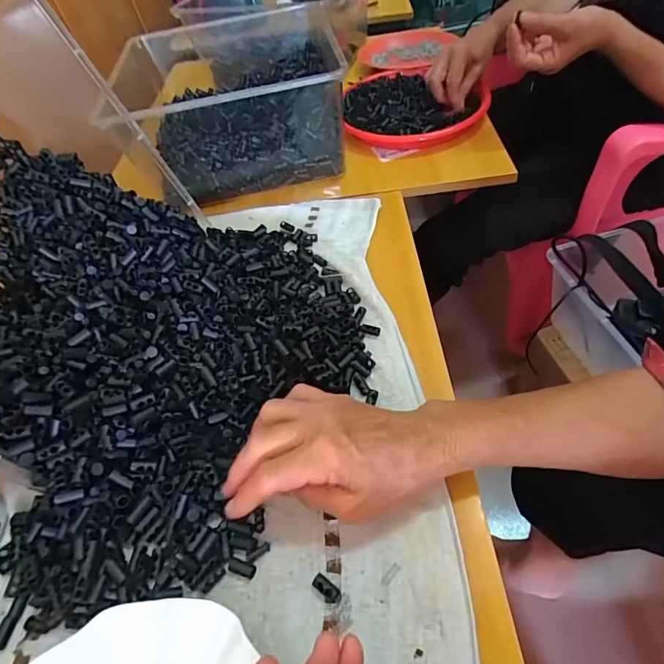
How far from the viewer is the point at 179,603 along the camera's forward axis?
0.304 m

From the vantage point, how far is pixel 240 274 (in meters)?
0.468

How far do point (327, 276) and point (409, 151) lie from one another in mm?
268

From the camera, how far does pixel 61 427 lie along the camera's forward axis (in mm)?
349

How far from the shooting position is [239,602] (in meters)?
0.320

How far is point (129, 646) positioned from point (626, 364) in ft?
2.229

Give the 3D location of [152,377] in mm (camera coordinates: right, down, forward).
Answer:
(-147, 37, 386)

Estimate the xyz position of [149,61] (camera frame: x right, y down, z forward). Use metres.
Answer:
(-0.281, -0.422, 0.696)

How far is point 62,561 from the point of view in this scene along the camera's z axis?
0.338 metres

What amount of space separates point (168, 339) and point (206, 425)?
0.272 feet

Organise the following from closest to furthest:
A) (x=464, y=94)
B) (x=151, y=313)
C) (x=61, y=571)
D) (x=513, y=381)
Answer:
(x=61, y=571) < (x=151, y=313) < (x=464, y=94) < (x=513, y=381)

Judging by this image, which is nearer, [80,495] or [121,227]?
[80,495]

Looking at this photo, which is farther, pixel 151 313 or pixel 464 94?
pixel 464 94

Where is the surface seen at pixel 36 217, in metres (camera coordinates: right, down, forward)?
(-0.279, -0.111, 0.445)

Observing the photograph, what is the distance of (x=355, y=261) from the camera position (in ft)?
1.605

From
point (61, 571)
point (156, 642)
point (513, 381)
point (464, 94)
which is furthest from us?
point (513, 381)

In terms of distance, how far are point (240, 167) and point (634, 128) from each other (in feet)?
1.772

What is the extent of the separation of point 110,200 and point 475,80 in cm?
52.1

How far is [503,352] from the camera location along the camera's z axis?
0.953 m

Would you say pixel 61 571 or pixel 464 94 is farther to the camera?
pixel 464 94

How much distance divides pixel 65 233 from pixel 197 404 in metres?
0.219

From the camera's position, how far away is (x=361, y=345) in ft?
1.372

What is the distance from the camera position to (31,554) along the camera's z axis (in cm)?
34.3
